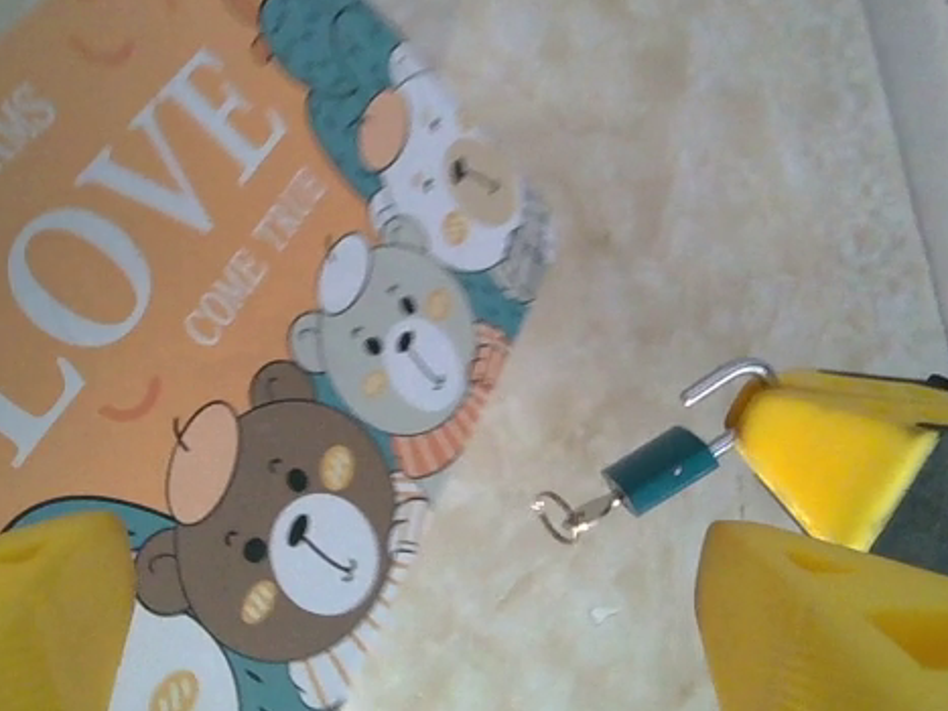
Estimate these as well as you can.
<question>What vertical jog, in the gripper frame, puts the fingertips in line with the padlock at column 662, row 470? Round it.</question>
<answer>Down 6 centimeters</answer>
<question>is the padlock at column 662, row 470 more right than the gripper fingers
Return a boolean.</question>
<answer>True</answer>
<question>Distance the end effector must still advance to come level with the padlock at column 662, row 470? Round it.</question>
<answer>9 centimeters</answer>
